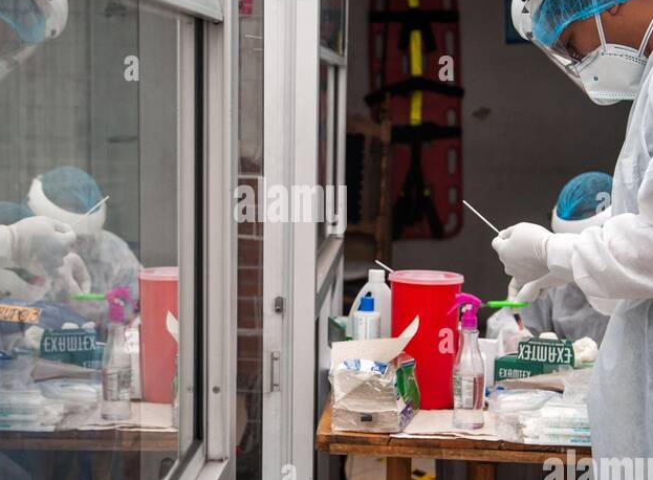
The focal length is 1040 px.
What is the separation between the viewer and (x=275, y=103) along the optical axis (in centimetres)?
251

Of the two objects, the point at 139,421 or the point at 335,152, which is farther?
the point at 335,152

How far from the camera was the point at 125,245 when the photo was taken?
1.23 meters

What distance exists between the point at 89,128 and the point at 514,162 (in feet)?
18.4

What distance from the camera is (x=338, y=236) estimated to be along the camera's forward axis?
3.94m

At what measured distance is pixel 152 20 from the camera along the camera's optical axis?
1183 millimetres

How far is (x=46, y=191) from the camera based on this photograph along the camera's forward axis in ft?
3.24

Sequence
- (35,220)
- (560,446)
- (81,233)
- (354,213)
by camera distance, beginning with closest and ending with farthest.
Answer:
(35,220), (81,233), (560,446), (354,213)

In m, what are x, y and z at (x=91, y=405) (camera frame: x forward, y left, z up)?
(1.09, 0.25, -0.17)

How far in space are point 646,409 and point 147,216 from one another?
116 centimetres

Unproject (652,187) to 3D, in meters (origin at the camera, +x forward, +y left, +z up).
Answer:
(1.85, -0.57, 0.09)

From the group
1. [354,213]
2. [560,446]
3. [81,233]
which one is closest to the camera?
[81,233]

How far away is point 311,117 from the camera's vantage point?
101 inches

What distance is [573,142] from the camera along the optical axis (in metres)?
6.41

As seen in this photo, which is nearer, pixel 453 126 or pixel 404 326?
pixel 404 326

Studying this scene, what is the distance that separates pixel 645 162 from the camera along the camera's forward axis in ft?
6.44

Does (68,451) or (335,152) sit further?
(335,152)

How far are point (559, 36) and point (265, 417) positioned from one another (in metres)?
1.15

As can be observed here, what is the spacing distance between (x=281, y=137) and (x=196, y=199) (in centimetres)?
116

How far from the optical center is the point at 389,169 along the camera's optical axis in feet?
20.9

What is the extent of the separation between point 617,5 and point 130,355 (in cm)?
130

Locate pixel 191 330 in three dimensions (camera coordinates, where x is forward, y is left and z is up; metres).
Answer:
(1.37, 0.18, -0.12)

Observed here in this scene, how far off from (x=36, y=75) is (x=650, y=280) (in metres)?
1.26
